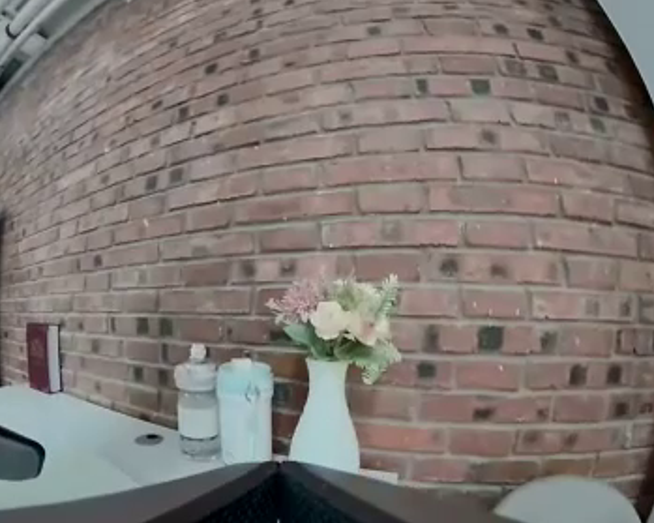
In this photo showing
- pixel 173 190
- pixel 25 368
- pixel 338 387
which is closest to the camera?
pixel 338 387

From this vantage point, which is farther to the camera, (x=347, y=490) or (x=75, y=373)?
(x=75, y=373)

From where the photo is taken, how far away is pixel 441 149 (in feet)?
1.630

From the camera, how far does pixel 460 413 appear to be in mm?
413

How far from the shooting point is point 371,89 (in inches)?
21.34

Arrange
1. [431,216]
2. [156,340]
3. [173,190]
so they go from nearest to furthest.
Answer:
[431,216] < [156,340] < [173,190]

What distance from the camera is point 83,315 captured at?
608 mm

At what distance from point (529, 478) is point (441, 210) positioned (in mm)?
495

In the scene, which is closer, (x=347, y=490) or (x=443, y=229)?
(x=347, y=490)

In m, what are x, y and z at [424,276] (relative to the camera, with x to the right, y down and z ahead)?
(0.160, 0.022, 0.465)

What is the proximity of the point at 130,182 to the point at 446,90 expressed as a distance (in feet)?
2.439

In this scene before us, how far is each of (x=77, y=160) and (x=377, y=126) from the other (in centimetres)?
90.4

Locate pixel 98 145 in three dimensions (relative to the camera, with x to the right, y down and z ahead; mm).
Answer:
(-671, -392, 696)

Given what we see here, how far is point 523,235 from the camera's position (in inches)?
17.58

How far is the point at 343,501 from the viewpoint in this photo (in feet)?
0.211

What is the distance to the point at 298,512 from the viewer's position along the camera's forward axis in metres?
0.073

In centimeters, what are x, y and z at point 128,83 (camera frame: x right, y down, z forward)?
(-58.3, -59.0, 71.4)

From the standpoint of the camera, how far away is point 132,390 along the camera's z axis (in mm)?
538

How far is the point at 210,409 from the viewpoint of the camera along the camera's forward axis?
0.393m

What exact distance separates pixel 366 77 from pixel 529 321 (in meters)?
0.536

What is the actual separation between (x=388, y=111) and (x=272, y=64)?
293mm

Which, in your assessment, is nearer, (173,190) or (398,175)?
(398,175)

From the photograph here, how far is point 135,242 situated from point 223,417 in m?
0.487
